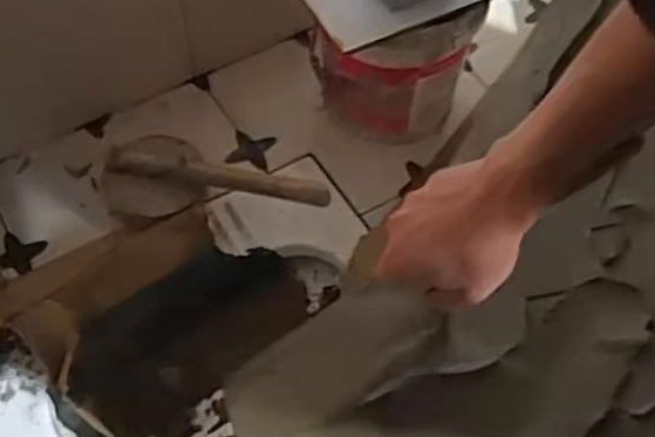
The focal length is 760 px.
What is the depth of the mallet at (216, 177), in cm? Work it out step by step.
Opposite edges: (108, 153), (330, 200)
Real span ≈ 33.1 cm
Span in pixels = √((330 − 108)² + (200 − 153)²) = 227 px
Distance = focal length × real span / span in pixels = 760 × 33.1 / 227 = 110.8 cm
